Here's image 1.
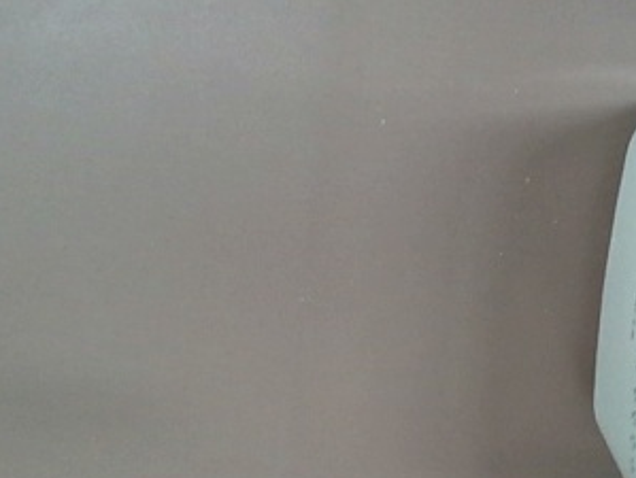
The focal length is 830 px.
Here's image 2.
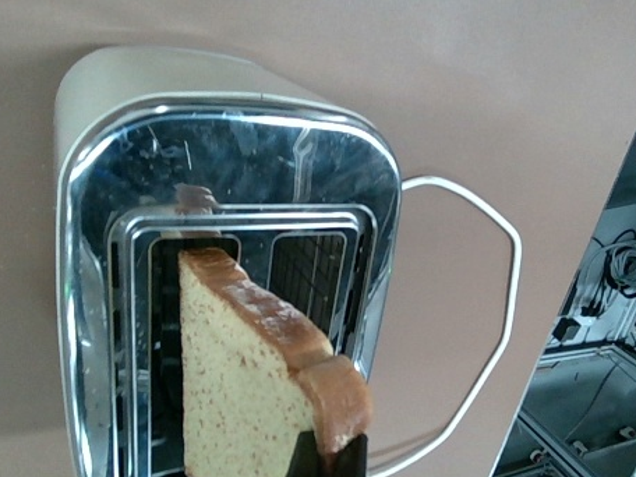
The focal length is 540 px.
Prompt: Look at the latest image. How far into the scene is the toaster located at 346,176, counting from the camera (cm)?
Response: 24.7

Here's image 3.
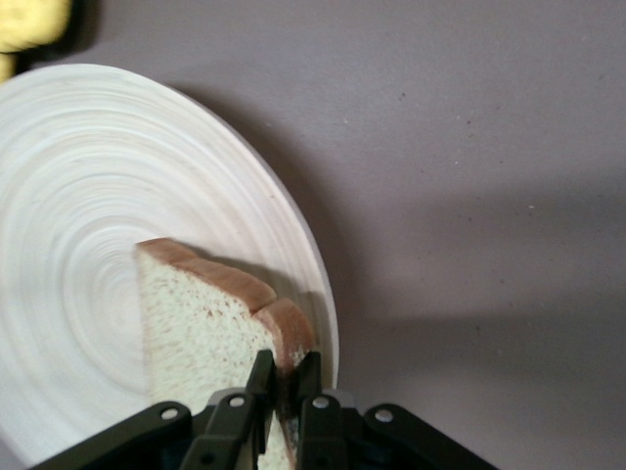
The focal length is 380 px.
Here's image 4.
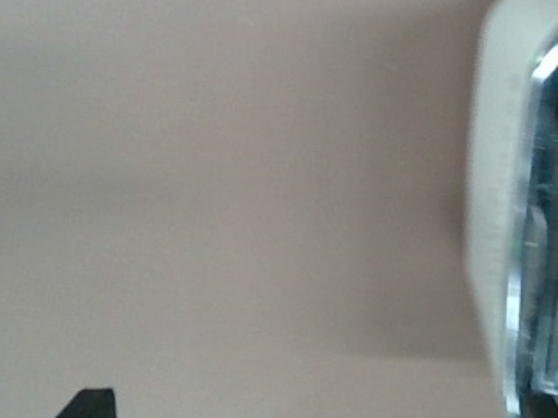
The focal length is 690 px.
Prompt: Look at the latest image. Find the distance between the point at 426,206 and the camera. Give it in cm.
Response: 50.4

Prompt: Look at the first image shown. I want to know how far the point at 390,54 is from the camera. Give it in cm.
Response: 55.4

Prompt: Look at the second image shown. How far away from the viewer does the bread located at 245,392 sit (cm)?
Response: 19.1

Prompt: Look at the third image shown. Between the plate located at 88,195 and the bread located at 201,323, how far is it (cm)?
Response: 11.8

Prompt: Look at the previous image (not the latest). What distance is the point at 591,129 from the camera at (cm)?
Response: 16.9

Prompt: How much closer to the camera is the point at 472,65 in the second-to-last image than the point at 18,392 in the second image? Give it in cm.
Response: 24.4

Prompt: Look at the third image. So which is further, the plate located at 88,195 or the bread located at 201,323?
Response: plate

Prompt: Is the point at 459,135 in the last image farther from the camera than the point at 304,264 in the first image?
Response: No.

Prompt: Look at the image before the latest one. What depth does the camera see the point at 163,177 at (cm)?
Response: 21.1

